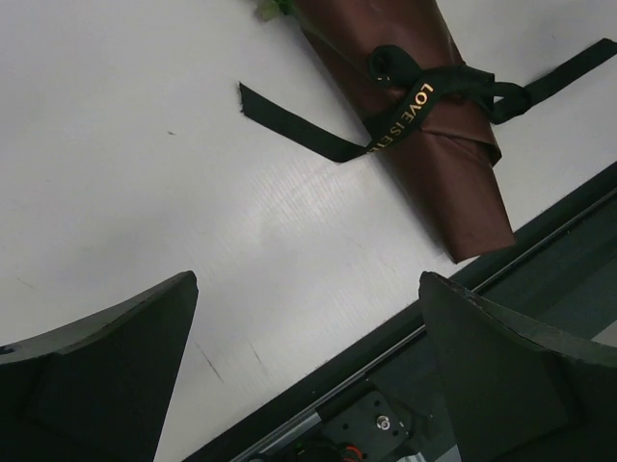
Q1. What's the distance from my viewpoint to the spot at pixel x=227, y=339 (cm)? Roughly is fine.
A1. Close to 37 cm.

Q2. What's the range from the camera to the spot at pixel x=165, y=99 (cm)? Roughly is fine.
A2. 35 cm, roughly.

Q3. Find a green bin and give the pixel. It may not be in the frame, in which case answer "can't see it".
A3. can't see it

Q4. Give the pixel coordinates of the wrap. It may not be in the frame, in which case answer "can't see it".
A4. x=423, y=135

